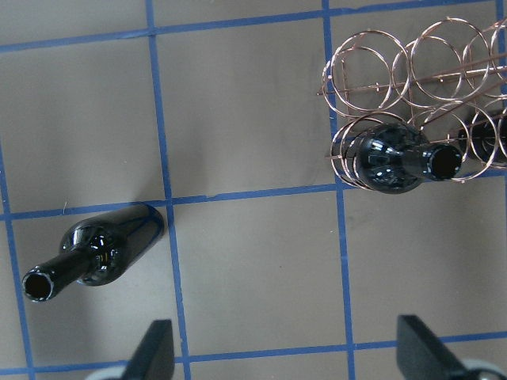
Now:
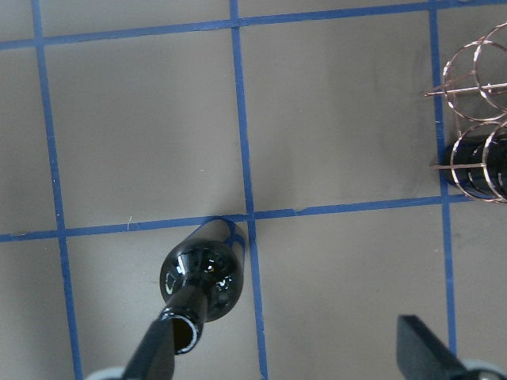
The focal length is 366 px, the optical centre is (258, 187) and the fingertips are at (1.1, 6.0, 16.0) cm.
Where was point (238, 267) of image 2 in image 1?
[128, 242]
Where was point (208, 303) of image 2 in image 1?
[89, 267]
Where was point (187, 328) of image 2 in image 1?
[46, 283]
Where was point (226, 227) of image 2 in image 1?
[140, 211]
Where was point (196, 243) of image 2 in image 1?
[95, 222]
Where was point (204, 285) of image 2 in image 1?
[90, 254]
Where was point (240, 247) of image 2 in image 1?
[154, 228]
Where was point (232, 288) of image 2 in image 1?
[118, 258]
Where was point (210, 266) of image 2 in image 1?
[101, 240]
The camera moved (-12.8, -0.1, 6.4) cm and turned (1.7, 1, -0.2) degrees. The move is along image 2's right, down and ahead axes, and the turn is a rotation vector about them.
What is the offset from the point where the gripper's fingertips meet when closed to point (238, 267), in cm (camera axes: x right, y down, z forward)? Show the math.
In image 1: (128, 242)
Lens distortion: small
With the camera's turn undone = (128, 242) rotated by (-1.7, -1, 0.2) degrees = (120, 253)
Parallax in x = 120 - 238 = -118 px
Pixels from centre = 120 - 258 = -138 px
Depth = (focal length * move right - pixels from centre * move ahead) / parallax = (366 * (-12.8) - (-138) * 6.4) / (-118) = (-4684.8 - (-883.2)) / (-118) = -3801.6 / (-118) = 32.2 cm
Right of the camera = (x - centre x) * depth / focal length = (238 - 258) * 32.2 / 366 = -1.8 cm
Down from the camera = (y - centre y) * depth / focal length = (267 - 187) * 32.2 / 366 = 7.0 cm
From the fingertips = (right, down, depth) - fingertips = (-1.8, 7.0, 32.2) - (1.1, 6.0, 16.0) = (-2.9, 1.0, 16.2) cm
Between the fingers? no
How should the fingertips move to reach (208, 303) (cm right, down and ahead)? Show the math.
In image 1: (89, 267)
Lens distortion: small
With the camera's turn undone = (89, 267) rotated by (-1.7, -1, 0.2) degrees = (80, 279)
Parallax in x = 80 - 208 = -128 px
Pixels from centre = 80 - 258 = -178 px
Depth = (focal length * move right - pixels from centre * move ahead) / parallax = (366 * (-12.8) - (-178) * 6.4) / (-128) = (-4684.8 - (-1139.2)) / (-128) = -3545.6 / (-128) = 27.7 cm
Right of the camera = (x - centre x) * depth / focal length = (208 - 258) * 27.7 / 366 = -3.8 cm
Down from the camera = (y - centre y) * depth / focal length = (303 - 187) * 27.7 / 366 = 8.8 cm
From the fingertips = (right, down, depth) - fingertips = (-3.8, 8.8, 27.7) - (1.1, 6.0, 16.0) = (-4.9, 2.8, 11.7) cm
Between the fingers? no
